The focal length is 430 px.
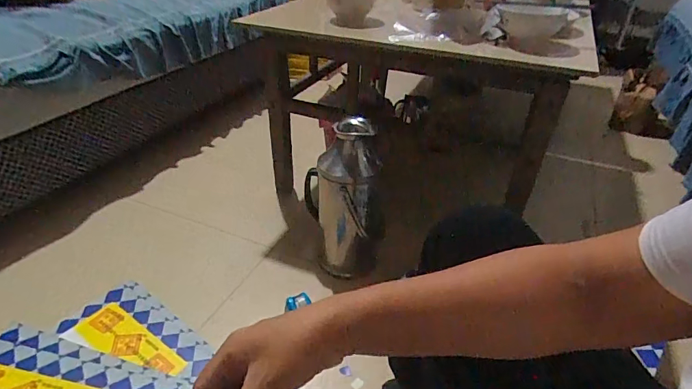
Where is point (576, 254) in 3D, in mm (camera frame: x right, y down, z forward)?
(187, 49, 347)

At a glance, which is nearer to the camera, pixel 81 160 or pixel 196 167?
pixel 81 160

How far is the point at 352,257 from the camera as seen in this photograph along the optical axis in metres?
1.073

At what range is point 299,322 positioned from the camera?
330 millimetres

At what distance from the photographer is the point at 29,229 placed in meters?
1.216

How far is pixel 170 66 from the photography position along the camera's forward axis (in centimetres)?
149.5

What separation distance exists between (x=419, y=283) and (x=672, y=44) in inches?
102.28

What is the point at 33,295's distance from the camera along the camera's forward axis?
3.606 ft

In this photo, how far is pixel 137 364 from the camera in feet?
2.810

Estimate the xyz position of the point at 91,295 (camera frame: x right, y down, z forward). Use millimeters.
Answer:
(-698, 277, 1183)

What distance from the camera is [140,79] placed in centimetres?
136.8

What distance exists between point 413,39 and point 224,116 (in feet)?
3.456

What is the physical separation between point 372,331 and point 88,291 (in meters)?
1.121

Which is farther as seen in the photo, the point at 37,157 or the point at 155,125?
the point at 155,125

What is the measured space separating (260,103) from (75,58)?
76.3 cm

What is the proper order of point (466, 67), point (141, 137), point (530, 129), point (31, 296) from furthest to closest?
point (141, 137) > point (31, 296) > point (530, 129) > point (466, 67)

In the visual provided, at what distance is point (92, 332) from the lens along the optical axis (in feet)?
2.999

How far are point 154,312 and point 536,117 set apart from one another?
0.944 meters

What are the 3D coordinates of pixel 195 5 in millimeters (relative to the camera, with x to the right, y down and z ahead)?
(-549, -690, 1574)

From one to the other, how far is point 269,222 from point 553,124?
78.2cm

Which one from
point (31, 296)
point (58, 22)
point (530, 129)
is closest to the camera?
point (530, 129)

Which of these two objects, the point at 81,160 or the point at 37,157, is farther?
the point at 81,160

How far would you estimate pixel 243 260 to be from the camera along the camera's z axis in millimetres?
1241
